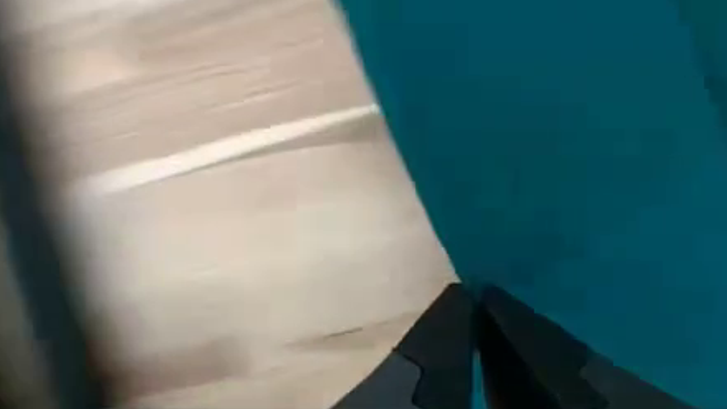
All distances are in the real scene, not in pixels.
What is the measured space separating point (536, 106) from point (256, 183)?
0.116 m

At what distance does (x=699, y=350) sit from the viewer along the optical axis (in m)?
0.164

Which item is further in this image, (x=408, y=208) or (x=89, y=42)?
(x=89, y=42)

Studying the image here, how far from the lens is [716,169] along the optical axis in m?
0.164

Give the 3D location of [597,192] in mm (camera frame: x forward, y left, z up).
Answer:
(168, -77, 4)

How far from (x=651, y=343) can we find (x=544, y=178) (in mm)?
66

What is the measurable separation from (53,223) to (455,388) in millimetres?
245

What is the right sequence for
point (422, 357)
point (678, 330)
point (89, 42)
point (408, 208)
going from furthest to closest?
point (89, 42)
point (408, 208)
point (678, 330)
point (422, 357)

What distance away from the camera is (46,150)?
0.255 metres

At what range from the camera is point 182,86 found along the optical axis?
232 mm

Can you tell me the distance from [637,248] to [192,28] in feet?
0.627

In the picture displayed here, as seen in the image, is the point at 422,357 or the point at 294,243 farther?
the point at 294,243

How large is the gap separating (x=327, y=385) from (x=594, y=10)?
0.569ft

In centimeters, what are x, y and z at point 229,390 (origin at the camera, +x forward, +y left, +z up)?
(23.5, 5.6, -8.0)

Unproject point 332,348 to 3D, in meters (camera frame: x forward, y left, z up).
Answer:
(0.219, 0.012, -0.059)

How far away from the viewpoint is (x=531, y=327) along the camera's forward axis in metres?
0.080

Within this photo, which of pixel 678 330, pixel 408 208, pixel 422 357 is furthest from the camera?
pixel 408 208

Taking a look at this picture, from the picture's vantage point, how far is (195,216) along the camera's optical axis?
0.768 feet

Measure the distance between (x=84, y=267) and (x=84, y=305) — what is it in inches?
0.68

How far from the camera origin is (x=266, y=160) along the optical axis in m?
0.223

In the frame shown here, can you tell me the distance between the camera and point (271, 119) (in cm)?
22.1

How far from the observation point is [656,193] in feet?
0.545
